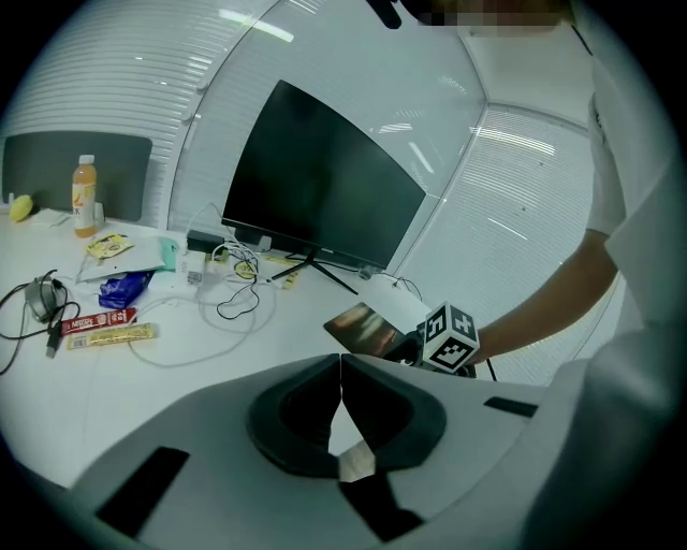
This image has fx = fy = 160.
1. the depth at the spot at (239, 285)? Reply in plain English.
Its depth is about 13.3 inches.
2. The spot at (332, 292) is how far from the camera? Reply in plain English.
The camera is 20.6 inches from the spot at (332, 292).
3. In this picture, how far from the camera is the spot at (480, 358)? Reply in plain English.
Its depth is about 8.7 inches.
